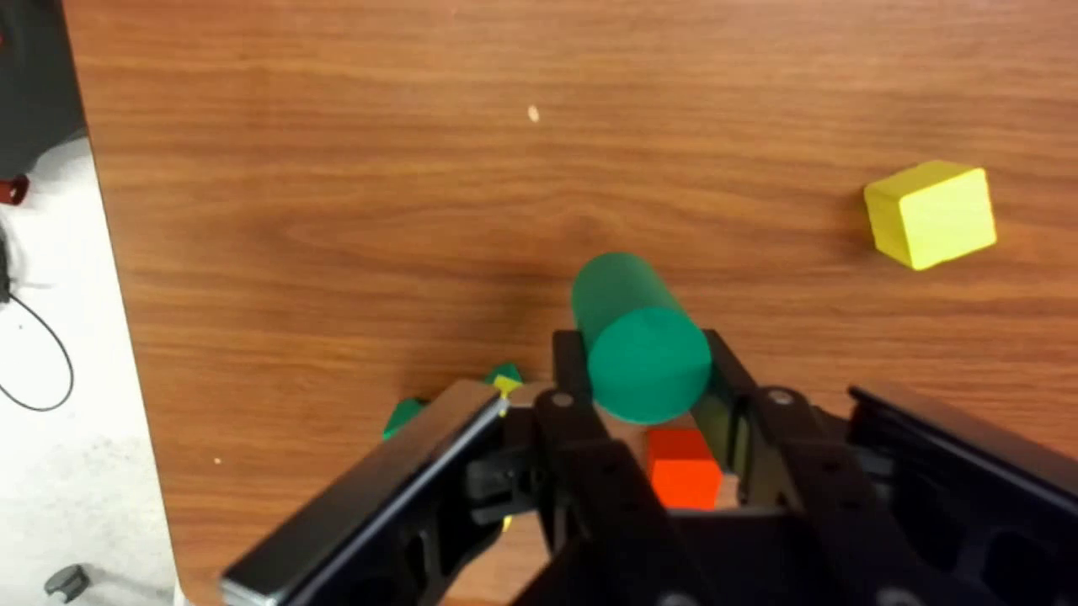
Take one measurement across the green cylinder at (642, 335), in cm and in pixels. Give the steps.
Actual size ≈ 2.6 cm
Opposite edges: (586, 350), (693, 323)
Size in the image = √((693 − 586)² + (350 − 323)²) = 110 px
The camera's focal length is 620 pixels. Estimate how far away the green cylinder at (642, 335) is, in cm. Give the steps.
Depth = focal length × actual size ÷ size in the image = 620 × 2.6 ÷ 110 = 14.7 cm
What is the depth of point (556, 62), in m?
0.240
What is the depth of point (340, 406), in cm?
29.8
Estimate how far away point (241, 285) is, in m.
0.281
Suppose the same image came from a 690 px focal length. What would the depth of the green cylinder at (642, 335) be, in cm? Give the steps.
Depth = focal length × actual size ÷ size in the image = 690 × 2.6 ÷ 110 = 16.3 cm
